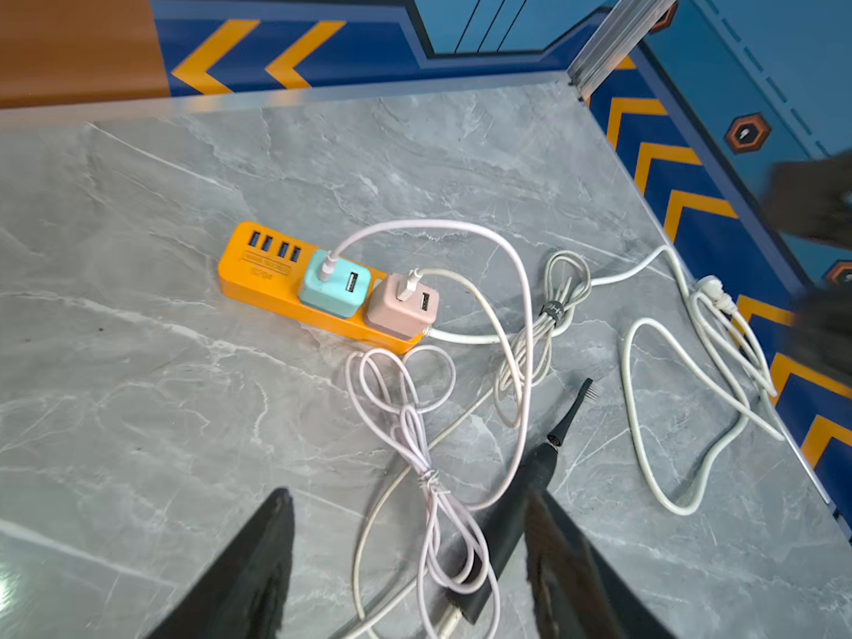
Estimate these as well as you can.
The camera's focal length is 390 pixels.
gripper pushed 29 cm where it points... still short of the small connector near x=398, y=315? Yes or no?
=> No.
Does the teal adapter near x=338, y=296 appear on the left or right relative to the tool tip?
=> left
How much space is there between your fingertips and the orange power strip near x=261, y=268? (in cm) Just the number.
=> 23
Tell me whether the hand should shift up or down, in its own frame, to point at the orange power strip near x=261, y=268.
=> down
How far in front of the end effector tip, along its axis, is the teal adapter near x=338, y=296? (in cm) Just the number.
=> 16
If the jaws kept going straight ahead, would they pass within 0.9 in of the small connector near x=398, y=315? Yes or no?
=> No.
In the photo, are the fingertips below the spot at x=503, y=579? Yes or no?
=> No.
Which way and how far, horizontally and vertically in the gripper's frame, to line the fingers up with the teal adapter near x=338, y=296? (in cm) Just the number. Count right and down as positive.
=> [-5, 3]
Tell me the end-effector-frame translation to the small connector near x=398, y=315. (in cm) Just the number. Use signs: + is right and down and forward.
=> [-1, 5, 16]
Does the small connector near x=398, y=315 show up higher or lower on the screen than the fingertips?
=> Higher.
